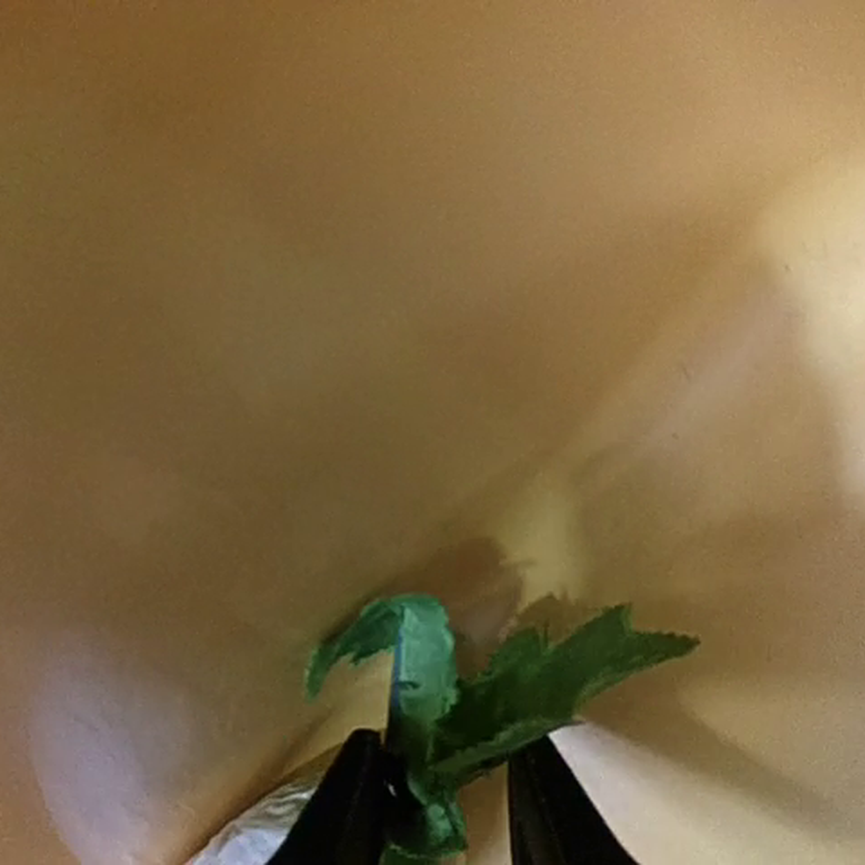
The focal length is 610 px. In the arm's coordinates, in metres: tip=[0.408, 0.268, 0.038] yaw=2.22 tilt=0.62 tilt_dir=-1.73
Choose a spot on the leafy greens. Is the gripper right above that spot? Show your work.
Leafy greens: pixel (455, 712)
Where the gripper would land: (445, 756)
Error right in the image: about 0.002 m
Error up in the image: about 0.010 m
Image right, in the arm's axes = (cos(yaw), sin(yaw)) = (cos(2.22), sin(2.22)) = (-0.605, 0.797)
Image up, in the arm's axes = (-sin(yaw), cos(yaw)) = (-0.797, -0.605)
Move = error right * image right + error up * image up = 0.002 * (-0.605, 0.797) + 0.010 * (-0.797, -0.605) = (-0.009, -0.004) m
New position = tip + move = (0.408, 0.268) + (-0.009, -0.004) = (0.399, 0.264) m
Length of the move = sqrt((-0.009)^2 + (-0.004)^2) = 0.010 m
Lined up (within 0.02 m)? 0.010 < 0.02, so yes
